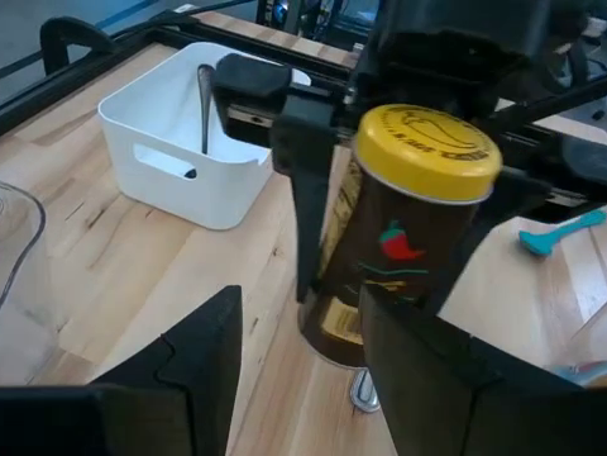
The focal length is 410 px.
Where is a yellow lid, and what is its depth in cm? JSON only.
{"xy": [425, 151], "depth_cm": 12.6}
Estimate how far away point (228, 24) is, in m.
0.71
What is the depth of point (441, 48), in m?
0.14
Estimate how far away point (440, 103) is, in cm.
16.7
